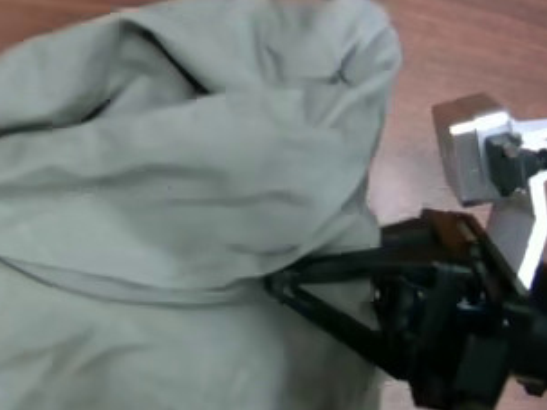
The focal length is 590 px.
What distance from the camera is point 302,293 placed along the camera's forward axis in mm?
286

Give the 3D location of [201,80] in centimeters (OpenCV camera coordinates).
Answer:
(-3.3, -5.7, 26.7)

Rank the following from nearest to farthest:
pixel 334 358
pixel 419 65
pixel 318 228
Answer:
pixel 318 228
pixel 334 358
pixel 419 65

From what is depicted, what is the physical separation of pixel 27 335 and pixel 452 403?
7.35 inches

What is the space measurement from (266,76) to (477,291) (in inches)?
5.08

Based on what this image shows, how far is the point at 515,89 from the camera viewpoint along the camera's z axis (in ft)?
1.363

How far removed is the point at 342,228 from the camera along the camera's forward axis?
288mm

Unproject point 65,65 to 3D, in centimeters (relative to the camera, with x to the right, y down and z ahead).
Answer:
(-8.8, -6.0, 24.1)

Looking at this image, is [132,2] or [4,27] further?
[132,2]

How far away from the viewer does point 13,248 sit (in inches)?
9.44

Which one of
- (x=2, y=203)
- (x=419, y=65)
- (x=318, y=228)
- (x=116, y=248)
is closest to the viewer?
(x=2, y=203)

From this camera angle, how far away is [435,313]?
0.260 metres

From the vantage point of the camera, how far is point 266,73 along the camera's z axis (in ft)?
0.897

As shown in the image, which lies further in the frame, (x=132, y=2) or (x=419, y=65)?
(x=419, y=65)

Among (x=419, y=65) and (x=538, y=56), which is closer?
(x=419, y=65)

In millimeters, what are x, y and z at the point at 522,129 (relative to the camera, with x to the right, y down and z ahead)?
(99, -30, 258)

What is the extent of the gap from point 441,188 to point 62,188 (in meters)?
0.235

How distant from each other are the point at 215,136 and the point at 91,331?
0.351ft

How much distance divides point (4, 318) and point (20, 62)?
0.367ft

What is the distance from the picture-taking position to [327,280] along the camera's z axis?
11.11 inches

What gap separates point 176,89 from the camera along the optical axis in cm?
27.0

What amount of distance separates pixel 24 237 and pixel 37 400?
75mm

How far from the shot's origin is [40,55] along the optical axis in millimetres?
237
